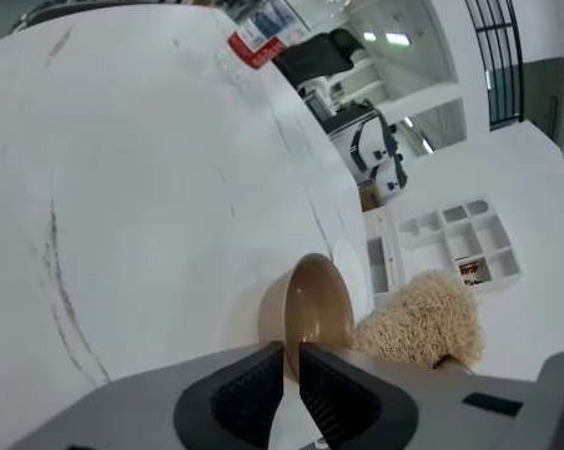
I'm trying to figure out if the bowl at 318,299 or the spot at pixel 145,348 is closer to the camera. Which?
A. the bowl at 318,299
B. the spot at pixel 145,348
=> B
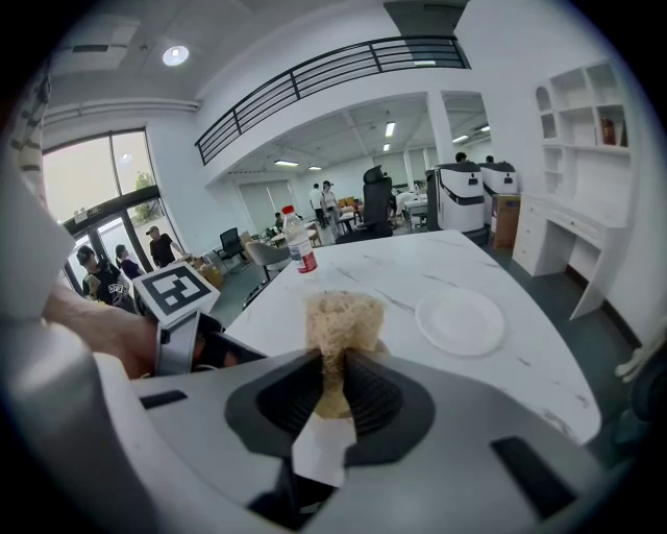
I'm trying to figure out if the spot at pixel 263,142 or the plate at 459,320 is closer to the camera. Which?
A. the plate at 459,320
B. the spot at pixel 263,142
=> A
